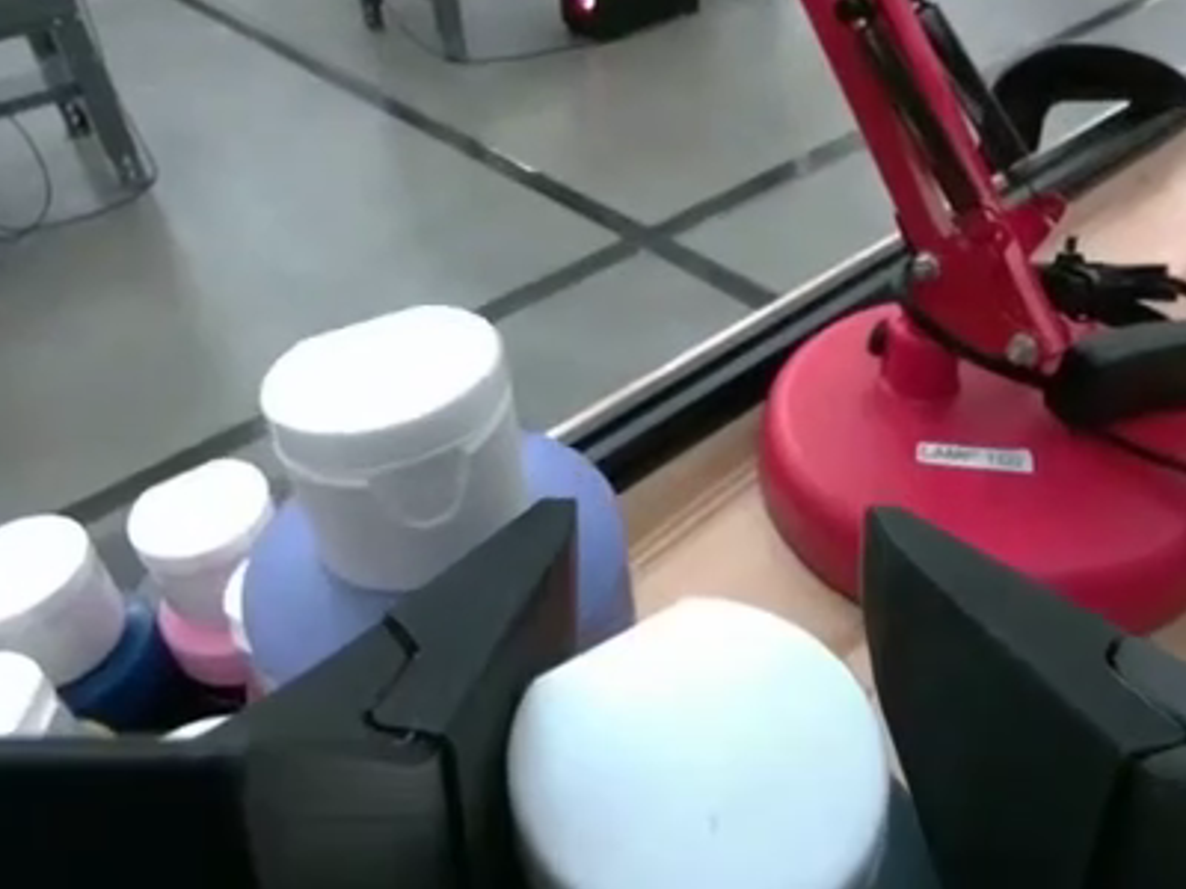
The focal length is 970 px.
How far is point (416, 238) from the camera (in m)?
2.269
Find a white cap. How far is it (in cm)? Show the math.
Pixel: (689, 742)
Edges: (508, 760), (885, 760)
Size in the image = 885 - 508 = 377 px
Physical size ≈ 2.9 cm
Distance = focal length * physical size / size in the image = 970 * 2.9 / 377 = 7.5 cm
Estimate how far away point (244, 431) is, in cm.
173.9
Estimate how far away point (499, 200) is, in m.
2.394
